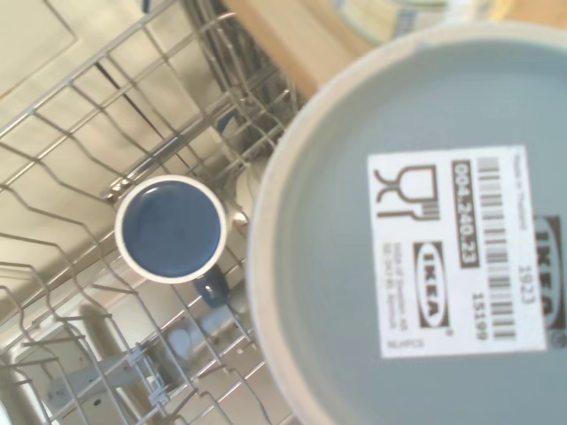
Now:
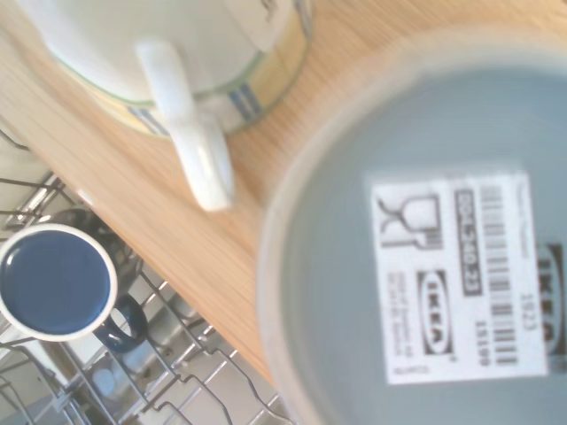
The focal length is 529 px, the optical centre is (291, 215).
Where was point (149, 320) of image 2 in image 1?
[231, 287]
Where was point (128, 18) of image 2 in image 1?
out of view
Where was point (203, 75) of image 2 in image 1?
out of view
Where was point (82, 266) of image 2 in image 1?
[197, 218]
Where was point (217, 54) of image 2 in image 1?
out of view
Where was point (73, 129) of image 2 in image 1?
[318, 37]
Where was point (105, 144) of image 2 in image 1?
[343, 51]
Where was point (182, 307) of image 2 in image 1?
hidden
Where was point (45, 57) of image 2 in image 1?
out of view
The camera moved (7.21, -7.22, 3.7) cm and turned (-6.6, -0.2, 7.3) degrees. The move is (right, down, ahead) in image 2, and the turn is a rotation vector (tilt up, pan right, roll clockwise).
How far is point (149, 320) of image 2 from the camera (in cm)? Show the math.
Same point in image 1: (231, 287)
Lens distortion: small
Corrected for the turn = (231, 287) rotated by (6.6, 0.2, -7.3) degrees = (239, 233)
Parallax in x = 239 - 149 = 90 px
Pixels from centre = 239 - 291 = -52 px
Depth = (focal length * move right - pixels from centre * move ahead) / parallax = (529 * 7.21 - (-52) * 3.7) / 90 = (3814.09 - (-192.4)) / 90 = 4006.49 / 90 = 44.5 cm
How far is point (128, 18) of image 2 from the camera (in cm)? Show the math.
Same point in image 1: out of view, so can't triangulate
Depth by eye ~ 11.5 cm
